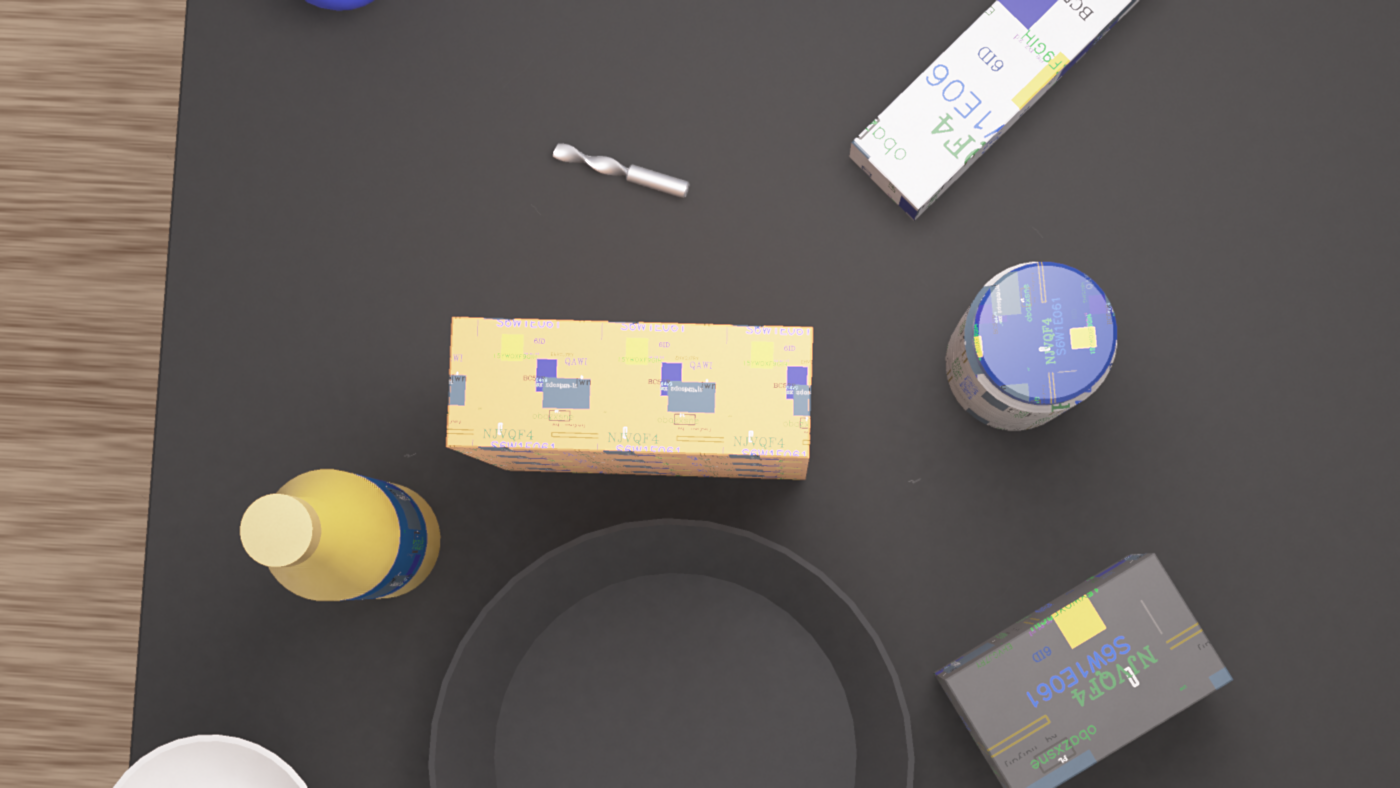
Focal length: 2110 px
Depth of the bottle at (343, 536) from the viewer? Use m. Tell me briefly.
=> Close to 0.925 metres.
If I drew a straight line from the spot at pixel (457, 667) to the box at (1083, 675), how long would it be? Use m. Tell me briefly.
=> I'd say 0.307 metres.
From the camera, how far is the box at (1083, 675)? Use m. Tell me briefly.
=> 1.001 metres from the camera.
Distance of the spot at pixel (487, 634) relative to the spot at pixel (1012, 198)? Use m. Tell me briefly.
=> Just about 0.353 metres.
Give the depth of the spot at pixel (563, 312) relative to the camera. Use m. Tell me briefly.
=> Around 1.108 metres.
Is the spot at pixel (877, 320) in excess of 0.64 metres from the lens?
=> Yes
How far would I have to move to get from the bottle at (343, 536) to the spot at pixel (563, 312) in a straight line? Use m. Tell me briefly.
=> approx 0.227 metres
How far is the spot at pixel (791, 667) from me, looking through this camera? Use m. Tell me briefly.
=> That's 1.083 metres.
